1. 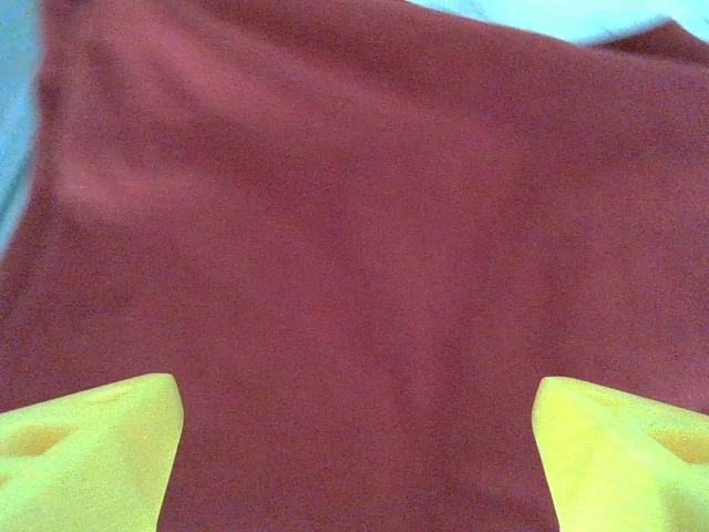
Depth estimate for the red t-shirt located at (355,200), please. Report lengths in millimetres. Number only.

169

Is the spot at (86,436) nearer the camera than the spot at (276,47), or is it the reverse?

spot at (86,436)

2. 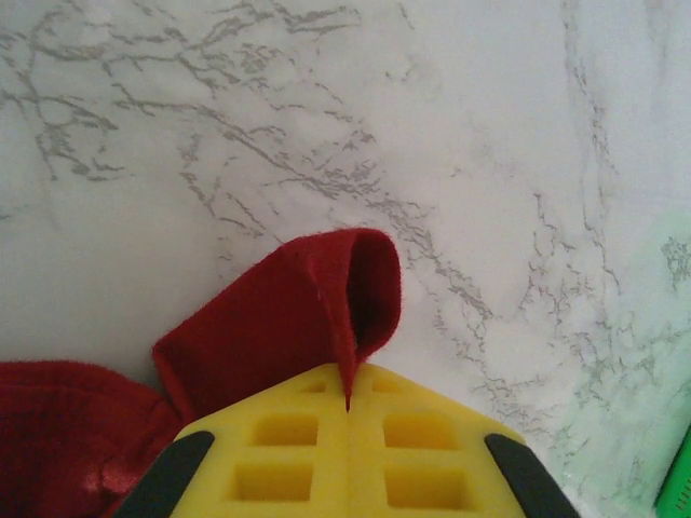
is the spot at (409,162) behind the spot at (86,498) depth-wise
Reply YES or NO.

YES.

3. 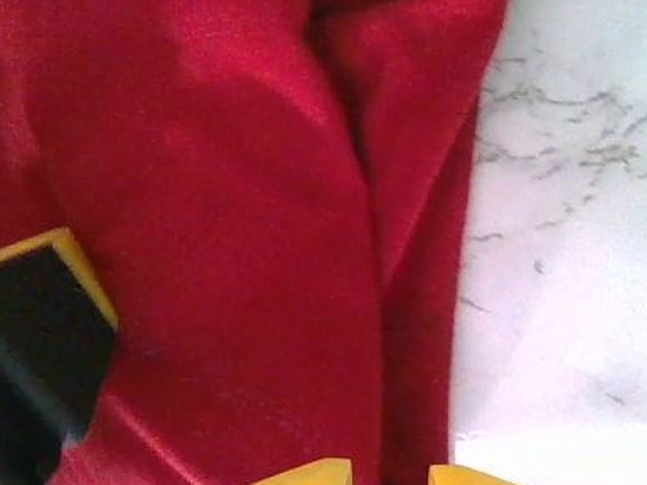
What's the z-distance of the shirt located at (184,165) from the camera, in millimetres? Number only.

196

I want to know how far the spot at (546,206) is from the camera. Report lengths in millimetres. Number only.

182

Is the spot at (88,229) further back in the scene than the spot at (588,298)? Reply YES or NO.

YES.

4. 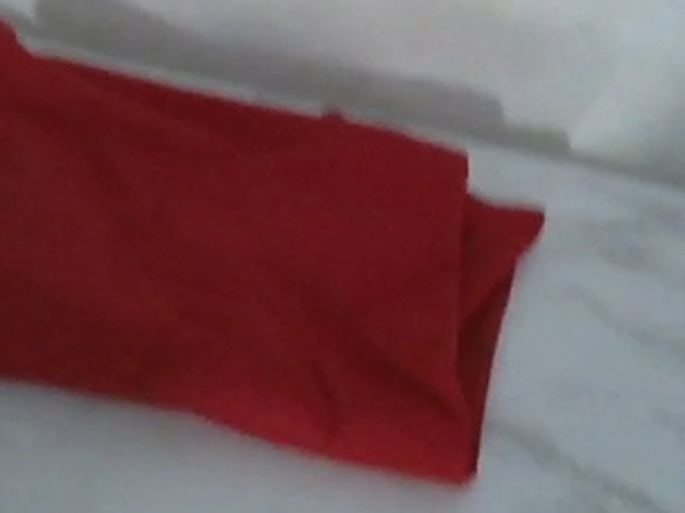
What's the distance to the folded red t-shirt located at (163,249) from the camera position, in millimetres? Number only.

382

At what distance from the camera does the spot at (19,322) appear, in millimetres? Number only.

338

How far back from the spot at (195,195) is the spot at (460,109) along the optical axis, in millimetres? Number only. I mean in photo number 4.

122

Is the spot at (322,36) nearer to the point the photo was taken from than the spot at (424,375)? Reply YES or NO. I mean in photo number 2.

YES.

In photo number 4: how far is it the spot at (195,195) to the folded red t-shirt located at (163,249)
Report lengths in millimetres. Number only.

43

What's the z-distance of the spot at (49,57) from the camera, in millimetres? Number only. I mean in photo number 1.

180

